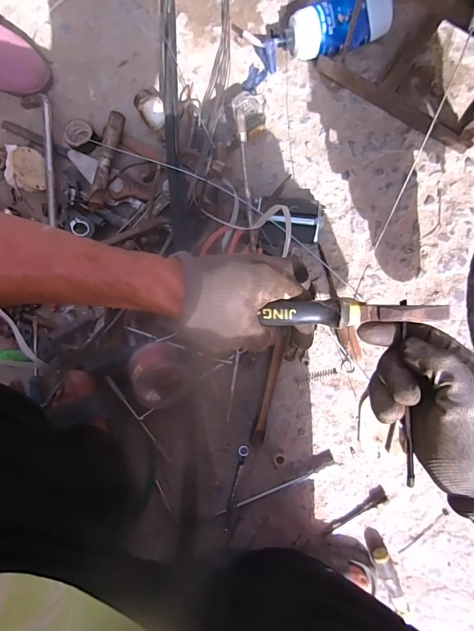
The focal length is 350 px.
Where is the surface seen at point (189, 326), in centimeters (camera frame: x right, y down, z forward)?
(-3.7, 0.9, 26.7)

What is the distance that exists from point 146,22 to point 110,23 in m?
0.063

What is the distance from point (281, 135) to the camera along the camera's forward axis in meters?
0.601

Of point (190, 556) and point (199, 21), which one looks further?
point (199, 21)

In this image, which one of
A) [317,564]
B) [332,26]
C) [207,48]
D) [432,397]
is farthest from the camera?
[207,48]

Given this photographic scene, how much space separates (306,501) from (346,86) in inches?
27.69

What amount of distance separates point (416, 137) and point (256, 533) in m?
0.720

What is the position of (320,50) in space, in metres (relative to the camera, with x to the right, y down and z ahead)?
(0.137, -0.434, 0.566)

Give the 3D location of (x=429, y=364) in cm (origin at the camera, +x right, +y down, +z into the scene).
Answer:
(13.6, 3.5, 24.4)

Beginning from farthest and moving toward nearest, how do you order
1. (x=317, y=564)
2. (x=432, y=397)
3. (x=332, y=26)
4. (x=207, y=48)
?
1. (x=207, y=48)
2. (x=332, y=26)
3. (x=317, y=564)
4. (x=432, y=397)

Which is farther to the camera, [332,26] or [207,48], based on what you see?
[207,48]

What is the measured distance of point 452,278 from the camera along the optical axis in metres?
0.578

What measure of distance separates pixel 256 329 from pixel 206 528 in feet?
1.464

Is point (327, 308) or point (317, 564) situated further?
point (317, 564)

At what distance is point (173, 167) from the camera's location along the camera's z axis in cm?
54.6

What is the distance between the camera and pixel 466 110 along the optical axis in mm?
593

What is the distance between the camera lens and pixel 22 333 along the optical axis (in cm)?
57.1

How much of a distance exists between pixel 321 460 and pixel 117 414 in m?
0.346

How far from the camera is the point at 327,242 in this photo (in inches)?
23.16

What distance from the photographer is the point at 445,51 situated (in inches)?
23.57

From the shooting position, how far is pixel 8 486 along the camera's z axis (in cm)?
30.4

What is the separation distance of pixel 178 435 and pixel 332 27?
27.86 inches

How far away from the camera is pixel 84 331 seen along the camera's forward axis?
587mm
